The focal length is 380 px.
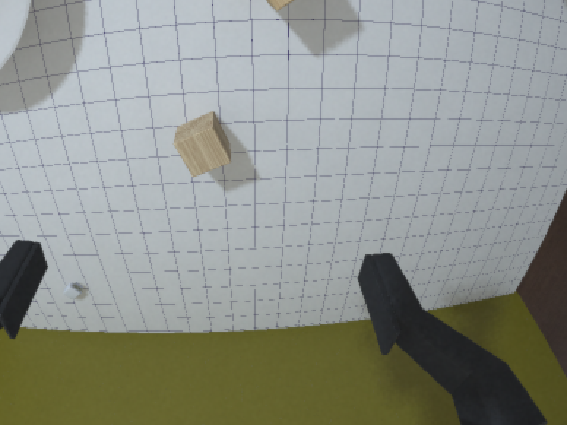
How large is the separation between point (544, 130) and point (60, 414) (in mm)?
744

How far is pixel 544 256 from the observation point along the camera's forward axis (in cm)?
179.2

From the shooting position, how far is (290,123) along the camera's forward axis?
1.208 ft

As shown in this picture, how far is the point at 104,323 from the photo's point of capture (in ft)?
1.697

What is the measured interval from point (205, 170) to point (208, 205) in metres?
0.078

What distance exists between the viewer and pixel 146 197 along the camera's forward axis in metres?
0.395

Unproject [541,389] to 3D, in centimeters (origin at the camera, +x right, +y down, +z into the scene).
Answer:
(41.2, 27.4, 46.7)

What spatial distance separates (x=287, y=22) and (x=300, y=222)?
0.225m

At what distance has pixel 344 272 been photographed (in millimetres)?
508

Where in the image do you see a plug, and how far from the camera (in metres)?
(73, 289), 0.454 metres

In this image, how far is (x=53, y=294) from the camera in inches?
18.46

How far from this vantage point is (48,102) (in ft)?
1.023

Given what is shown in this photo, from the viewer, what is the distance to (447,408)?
46.0 centimetres

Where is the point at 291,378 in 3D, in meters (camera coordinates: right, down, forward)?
(0.017, 0.231, 0.500)
